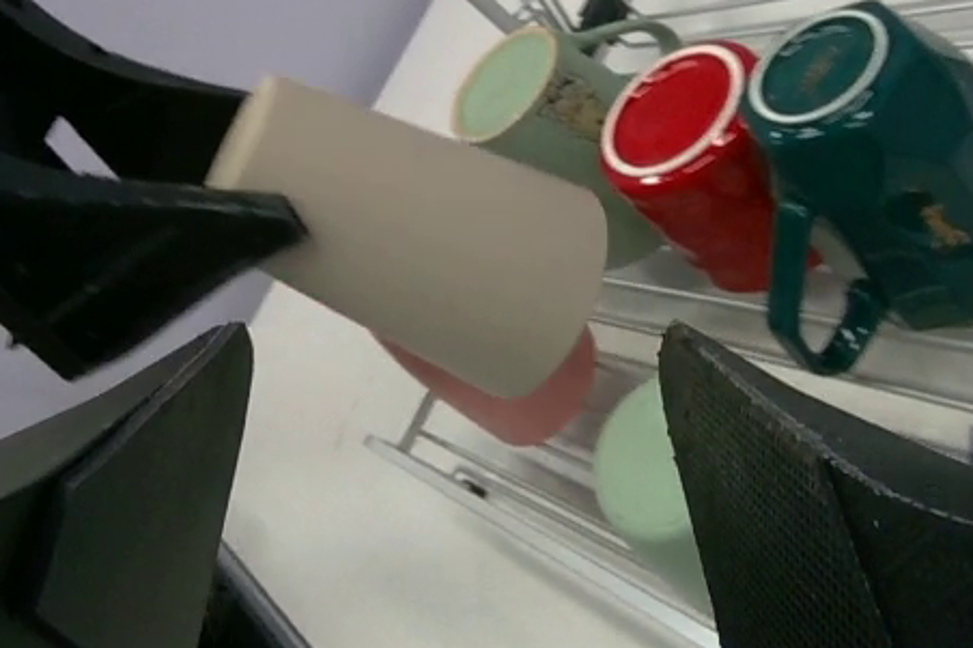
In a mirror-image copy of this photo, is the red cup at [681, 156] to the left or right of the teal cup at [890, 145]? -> right
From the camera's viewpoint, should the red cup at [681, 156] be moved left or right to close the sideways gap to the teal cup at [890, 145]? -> right
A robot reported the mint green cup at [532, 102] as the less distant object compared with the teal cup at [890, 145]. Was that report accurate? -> no
